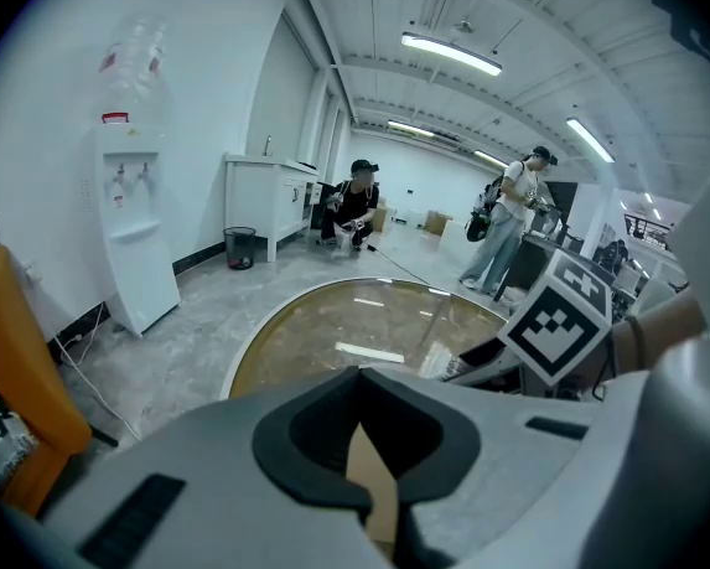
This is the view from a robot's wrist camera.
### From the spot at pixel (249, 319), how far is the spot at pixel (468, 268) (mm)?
approx. 2114 mm

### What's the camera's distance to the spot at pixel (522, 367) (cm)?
approx. 12.6 cm

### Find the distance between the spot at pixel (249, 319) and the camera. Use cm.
approx. 86.8 cm

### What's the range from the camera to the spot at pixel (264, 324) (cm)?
approx. 26.2 cm

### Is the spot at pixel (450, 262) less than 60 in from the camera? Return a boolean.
false

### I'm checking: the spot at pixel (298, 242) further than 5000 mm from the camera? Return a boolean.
false

